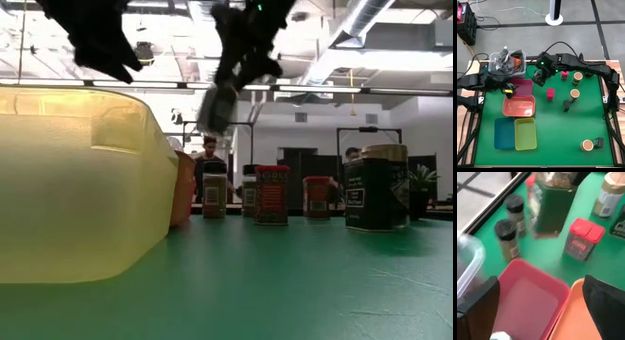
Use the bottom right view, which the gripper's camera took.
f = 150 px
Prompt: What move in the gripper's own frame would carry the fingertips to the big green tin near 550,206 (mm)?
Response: 18 millimeters to the right, 51 millimeters up and 98 millimeters forward.

